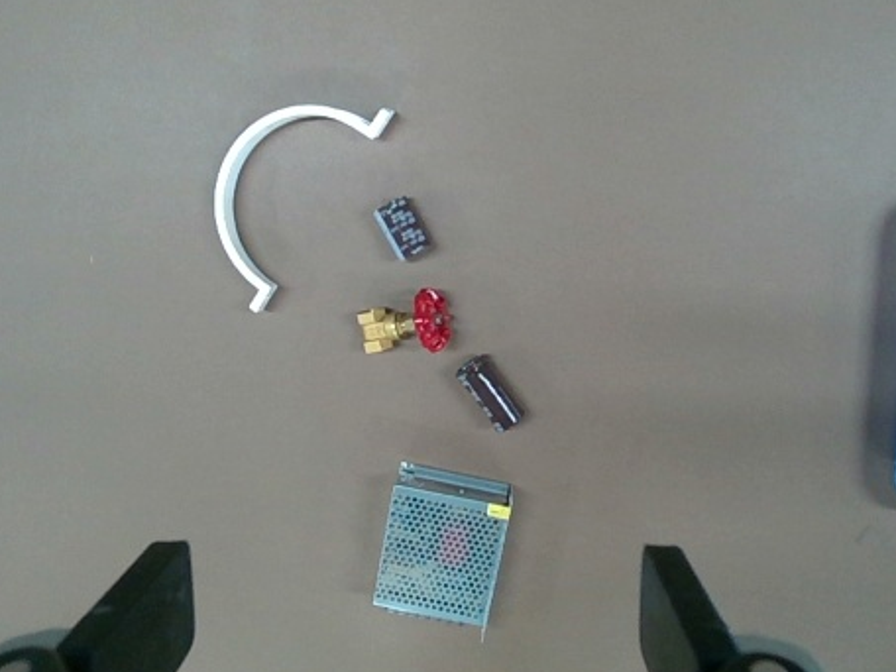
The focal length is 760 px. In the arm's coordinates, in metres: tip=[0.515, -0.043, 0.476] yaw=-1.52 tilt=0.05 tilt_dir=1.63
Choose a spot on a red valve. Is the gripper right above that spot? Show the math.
Red valve: pixel (433, 319)
Where the gripper would land: (479, 321)
Gap right in the picture ≈ -0.035 m
Gap up in the picture ≈ 0.008 m
Picture right, in the arm's axes = (cos(yaw), sin(yaw)) = (cos(-1.52), sin(-1.52)) = (0.051, -0.999)
Picture up, in the arm's axes = (-sin(yaw), cos(yaw)) = (0.999, 0.051)
Move = gap right * picture right + gap up * picture up = -0.035 * (0.051, -0.999) + 0.008 * (0.999, 0.051) = (0.006, 0.035) m
New position = tip + move = (0.515, -0.043) + (0.006, 0.035) = (0.521, -0.008) m
Length of the move = sqrt(0.006^2 + 0.035^2) = 0.036 m
Lined up (within 0.02 m)? 0.036 >= 0.02, so no
